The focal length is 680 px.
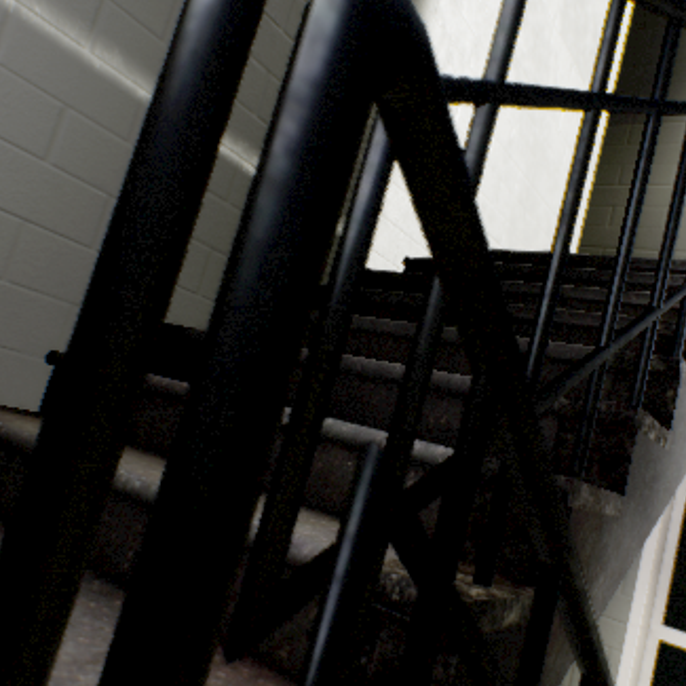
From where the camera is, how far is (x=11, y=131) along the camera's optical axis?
1.80 meters

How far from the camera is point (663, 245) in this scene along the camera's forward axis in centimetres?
148

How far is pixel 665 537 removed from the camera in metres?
4.21

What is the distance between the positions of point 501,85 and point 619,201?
4.59m

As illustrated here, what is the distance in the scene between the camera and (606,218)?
193 inches

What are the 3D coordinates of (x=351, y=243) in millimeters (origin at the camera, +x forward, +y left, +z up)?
(599, -11, 87)

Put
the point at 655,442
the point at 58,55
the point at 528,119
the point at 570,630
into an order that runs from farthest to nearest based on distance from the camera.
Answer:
1. the point at 528,119
2. the point at 58,55
3. the point at 655,442
4. the point at 570,630

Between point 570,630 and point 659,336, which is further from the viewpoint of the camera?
point 659,336

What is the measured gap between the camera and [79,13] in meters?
1.90

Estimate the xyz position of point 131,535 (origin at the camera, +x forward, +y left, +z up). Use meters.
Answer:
(1.15, 0.34, -0.32)

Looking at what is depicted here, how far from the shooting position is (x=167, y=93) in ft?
1.44

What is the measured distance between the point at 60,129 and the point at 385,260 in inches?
61.3

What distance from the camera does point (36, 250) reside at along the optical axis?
1.89 metres

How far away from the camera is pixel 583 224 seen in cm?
499

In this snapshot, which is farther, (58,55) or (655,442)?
(58,55)

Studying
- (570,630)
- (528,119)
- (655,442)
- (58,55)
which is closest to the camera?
(570,630)

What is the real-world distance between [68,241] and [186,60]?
1.65 metres

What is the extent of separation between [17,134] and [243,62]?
1.59 m

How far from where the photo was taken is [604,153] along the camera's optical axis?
16.6 feet

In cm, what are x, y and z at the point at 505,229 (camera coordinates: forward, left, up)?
(401, -100, 69)

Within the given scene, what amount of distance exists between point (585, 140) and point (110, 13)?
1524 millimetres

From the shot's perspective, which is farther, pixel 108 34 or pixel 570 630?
pixel 108 34

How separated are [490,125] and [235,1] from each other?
382mm
